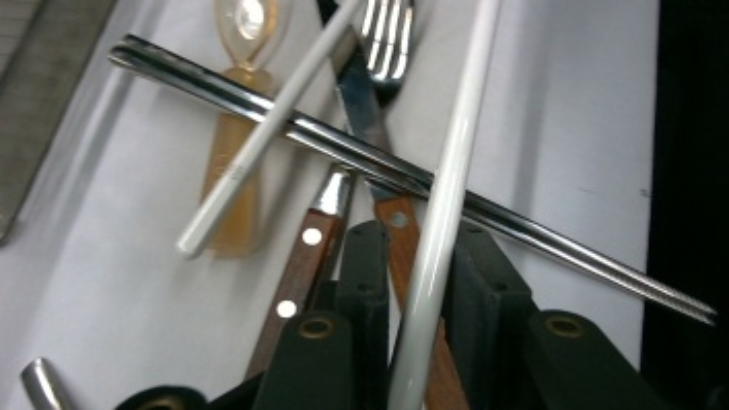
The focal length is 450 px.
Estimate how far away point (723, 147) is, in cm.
20.7
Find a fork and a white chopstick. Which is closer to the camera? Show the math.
Fork: at (384, 29), depth ≈ 19.1 cm
White chopstick: at (452, 172), depth ≈ 9.3 cm
Compare the depths: 9.3 < 19.1
Closer to the camera: white chopstick
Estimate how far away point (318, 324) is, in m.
0.073
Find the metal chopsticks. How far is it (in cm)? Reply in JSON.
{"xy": [373, 157], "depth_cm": 16.2}
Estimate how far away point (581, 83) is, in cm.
17.5
